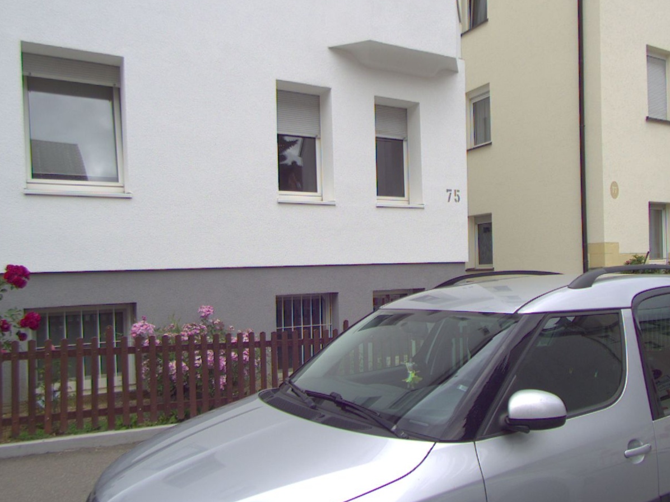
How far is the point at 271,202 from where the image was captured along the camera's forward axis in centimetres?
749

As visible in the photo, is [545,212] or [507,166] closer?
[545,212]

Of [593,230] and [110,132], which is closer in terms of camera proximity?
[110,132]

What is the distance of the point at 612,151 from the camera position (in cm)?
1241

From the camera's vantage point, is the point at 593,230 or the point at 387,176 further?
the point at 593,230

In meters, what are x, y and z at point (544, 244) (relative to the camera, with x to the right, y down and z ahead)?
(5.06, -0.14, 13.31)

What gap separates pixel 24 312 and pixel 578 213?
11.0 m

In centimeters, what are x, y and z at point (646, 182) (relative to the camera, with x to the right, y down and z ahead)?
(726, -152, 1294)

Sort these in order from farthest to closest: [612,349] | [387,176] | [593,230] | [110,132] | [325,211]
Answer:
[593,230], [387,176], [325,211], [110,132], [612,349]

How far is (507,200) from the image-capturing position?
14.4m

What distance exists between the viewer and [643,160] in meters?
12.9

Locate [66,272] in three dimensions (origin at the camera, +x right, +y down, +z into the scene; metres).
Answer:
(-3.07, 0.24, 6.29)

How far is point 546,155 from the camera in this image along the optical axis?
1333 cm

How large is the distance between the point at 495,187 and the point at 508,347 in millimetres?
13141

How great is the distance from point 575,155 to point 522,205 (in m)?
1.80

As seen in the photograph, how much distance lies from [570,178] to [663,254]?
3.23m

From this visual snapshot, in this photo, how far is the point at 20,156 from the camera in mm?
6308

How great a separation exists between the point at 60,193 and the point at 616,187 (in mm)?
11246

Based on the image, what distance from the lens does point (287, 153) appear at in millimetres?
13095

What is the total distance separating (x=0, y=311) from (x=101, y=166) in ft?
7.23

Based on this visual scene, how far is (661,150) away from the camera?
1330 cm

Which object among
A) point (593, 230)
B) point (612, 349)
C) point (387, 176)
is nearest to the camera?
point (612, 349)

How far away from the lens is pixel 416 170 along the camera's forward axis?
881 centimetres
